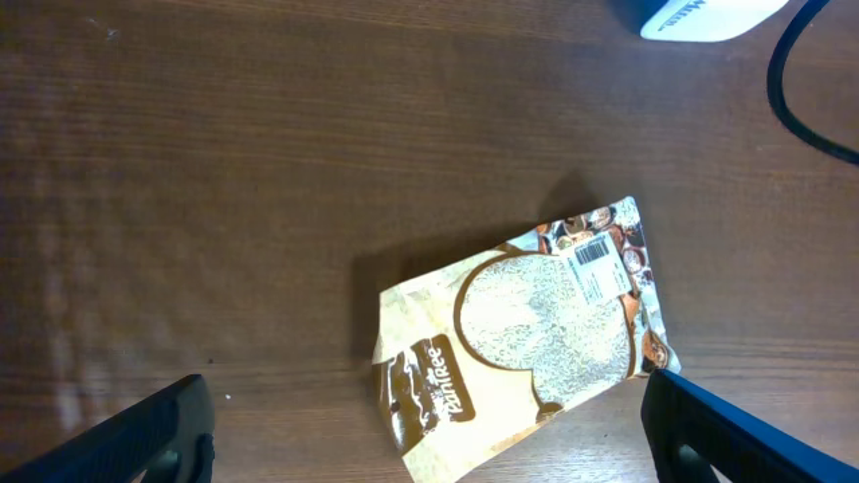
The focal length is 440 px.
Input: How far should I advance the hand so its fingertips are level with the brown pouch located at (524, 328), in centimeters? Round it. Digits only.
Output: 20
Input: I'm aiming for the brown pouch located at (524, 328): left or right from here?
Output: right
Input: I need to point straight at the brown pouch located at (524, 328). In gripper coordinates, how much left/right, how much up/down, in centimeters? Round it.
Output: 7 to the right, 13 down
